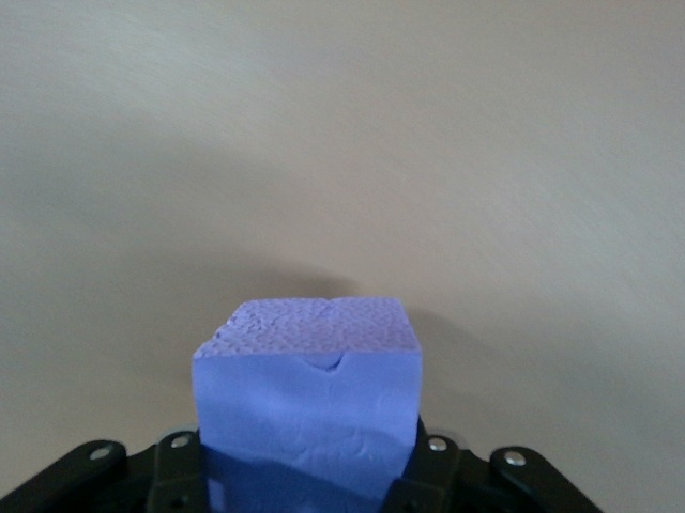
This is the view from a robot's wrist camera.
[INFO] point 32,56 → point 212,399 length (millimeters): 186
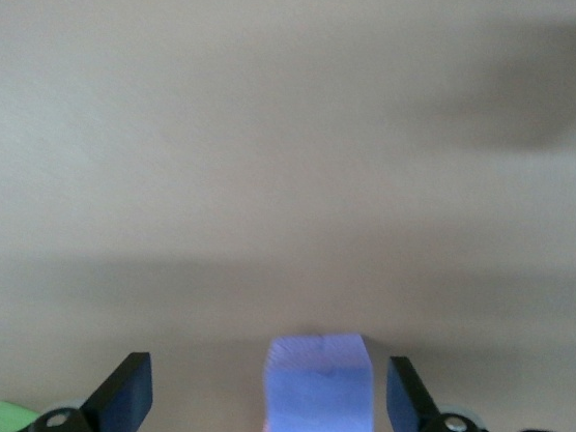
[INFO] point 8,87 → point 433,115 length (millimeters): 289
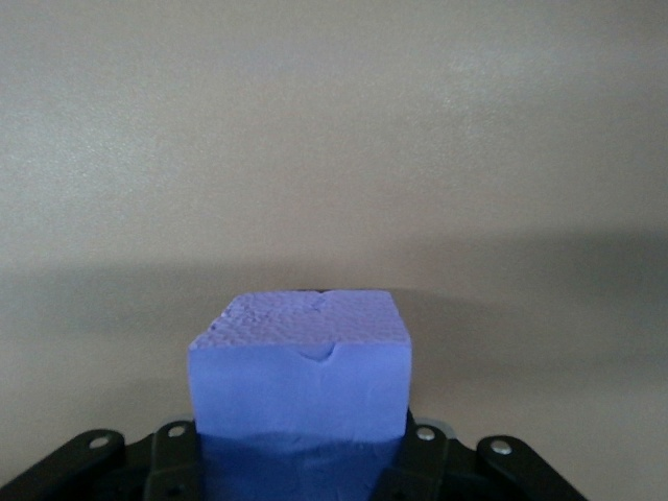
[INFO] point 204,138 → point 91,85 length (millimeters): 50
